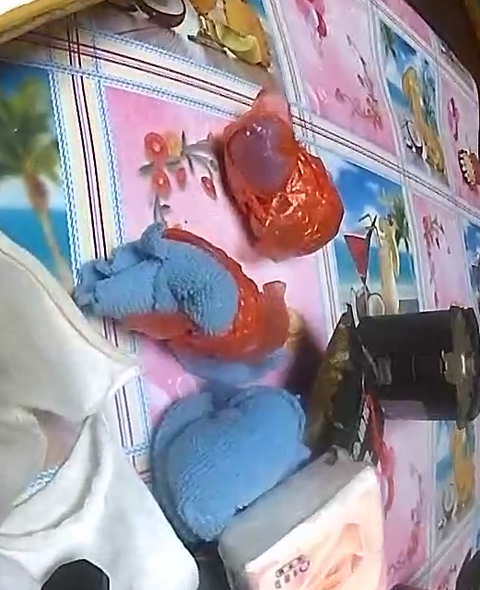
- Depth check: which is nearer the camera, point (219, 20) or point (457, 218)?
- The nearer one is point (219, 20).
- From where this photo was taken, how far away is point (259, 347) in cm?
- Somewhere near 18.2 centimetres.
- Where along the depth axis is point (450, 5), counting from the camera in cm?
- The depth is 125.2 centimetres.
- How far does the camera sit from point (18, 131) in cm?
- Its depth is about 15.9 centimetres.
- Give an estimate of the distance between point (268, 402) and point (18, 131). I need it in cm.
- I'd say 11.2 centimetres.
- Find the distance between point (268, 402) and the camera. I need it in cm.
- 16.9 centimetres or so.
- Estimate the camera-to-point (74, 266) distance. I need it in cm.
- Its depth is about 16.8 centimetres.
